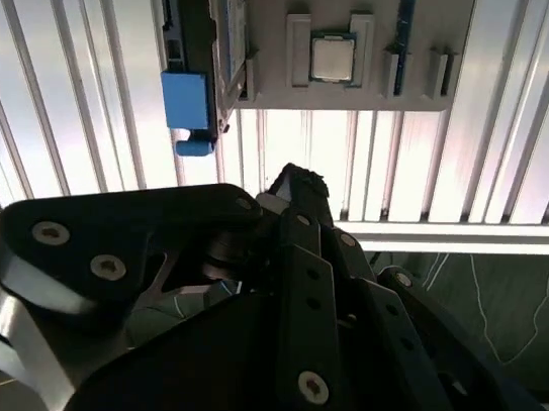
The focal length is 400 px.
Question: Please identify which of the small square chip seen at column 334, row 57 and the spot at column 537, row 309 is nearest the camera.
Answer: The small square chip seen at column 334, row 57

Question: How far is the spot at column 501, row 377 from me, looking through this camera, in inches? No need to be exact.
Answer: 4 inches

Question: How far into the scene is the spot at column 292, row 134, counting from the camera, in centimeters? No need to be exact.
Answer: 36 centimeters

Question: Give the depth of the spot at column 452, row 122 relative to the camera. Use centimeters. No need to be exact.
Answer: 35 centimeters

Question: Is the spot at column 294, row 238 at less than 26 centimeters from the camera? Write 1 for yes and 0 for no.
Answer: 1

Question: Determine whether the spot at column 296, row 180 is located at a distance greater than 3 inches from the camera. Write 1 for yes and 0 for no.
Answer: 1

